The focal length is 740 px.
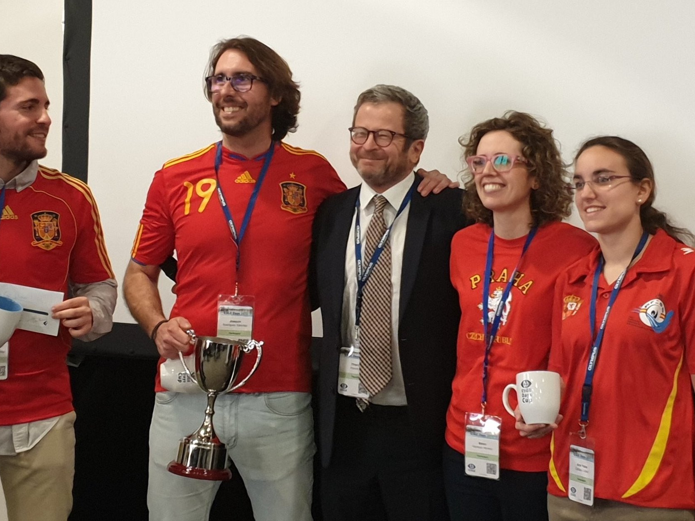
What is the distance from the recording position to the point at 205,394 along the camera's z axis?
7.82 feet

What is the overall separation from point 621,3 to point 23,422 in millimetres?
2435

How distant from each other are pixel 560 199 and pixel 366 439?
0.93 meters

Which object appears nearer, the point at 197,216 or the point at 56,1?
the point at 197,216

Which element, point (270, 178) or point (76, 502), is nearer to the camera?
point (270, 178)

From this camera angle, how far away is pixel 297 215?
250 centimetres

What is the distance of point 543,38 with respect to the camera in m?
2.71

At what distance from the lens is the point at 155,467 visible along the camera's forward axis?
2394 mm

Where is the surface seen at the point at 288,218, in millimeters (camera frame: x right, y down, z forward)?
(-197, -143, 2482)

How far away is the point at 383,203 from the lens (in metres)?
2.39

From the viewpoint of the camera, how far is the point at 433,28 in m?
2.87

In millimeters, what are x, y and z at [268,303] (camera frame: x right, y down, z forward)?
(-256, 139, 2388)

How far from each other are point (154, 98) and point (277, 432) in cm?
166

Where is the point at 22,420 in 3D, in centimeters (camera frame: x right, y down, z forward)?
(-100, 49, 224)

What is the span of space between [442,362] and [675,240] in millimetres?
742

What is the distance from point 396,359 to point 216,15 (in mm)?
1774

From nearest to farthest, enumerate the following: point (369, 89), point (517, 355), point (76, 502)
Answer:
point (517, 355) → point (369, 89) → point (76, 502)

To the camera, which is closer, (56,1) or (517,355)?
(517,355)

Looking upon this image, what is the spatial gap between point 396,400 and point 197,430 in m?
0.63

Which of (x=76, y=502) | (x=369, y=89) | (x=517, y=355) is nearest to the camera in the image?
(x=517, y=355)

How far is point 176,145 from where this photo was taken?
3.22 metres

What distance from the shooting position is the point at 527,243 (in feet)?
7.21

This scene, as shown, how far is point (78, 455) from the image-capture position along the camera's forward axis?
10.9 feet
